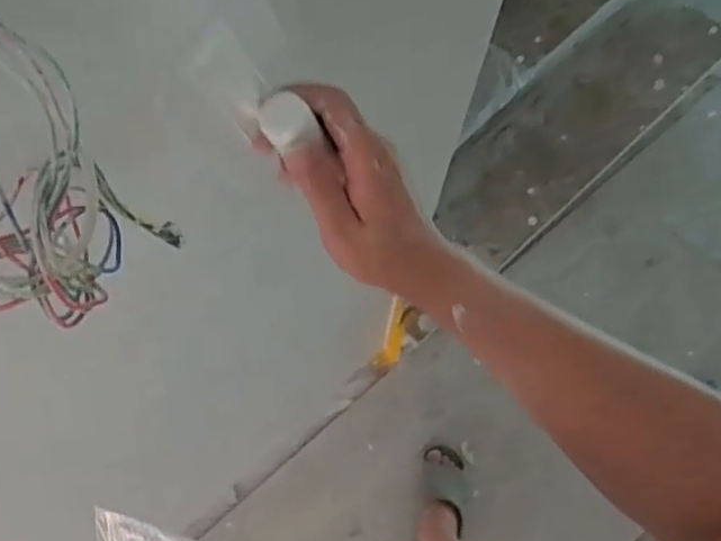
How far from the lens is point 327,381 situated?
1512mm

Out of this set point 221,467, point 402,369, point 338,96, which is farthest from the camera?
point 402,369

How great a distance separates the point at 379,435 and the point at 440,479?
19.0 centimetres

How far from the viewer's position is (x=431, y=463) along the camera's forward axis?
140.3 centimetres

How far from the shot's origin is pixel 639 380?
1.304 feet

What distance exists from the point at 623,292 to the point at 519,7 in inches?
25.96

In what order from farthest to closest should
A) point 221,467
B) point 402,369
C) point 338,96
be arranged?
point 402,369
point 221,467
point 338,96

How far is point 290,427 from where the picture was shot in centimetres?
146.9

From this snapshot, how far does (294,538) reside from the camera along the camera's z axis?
4.455ft

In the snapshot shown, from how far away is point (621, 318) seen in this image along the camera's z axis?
1598 mm

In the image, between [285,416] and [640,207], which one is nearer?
[285,416]

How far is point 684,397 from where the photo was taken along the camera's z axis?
0.388 metres

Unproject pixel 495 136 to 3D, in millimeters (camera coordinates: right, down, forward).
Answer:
(290, -285, 1579)

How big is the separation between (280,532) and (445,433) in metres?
0.418

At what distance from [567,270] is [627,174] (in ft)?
0.887

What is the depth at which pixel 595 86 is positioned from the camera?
1591mm

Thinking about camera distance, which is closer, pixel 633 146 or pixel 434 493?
pixel 434 493

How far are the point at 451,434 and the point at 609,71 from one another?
2.805ft

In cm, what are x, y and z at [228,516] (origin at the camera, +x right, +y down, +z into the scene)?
(-27.9, 52.4, 137.7)

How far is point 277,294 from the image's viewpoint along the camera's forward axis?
1.472 metres

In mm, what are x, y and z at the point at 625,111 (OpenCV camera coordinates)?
(578, -339, 1620)

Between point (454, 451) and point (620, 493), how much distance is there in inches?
41.08

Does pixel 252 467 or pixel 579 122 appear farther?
pixel 579 122
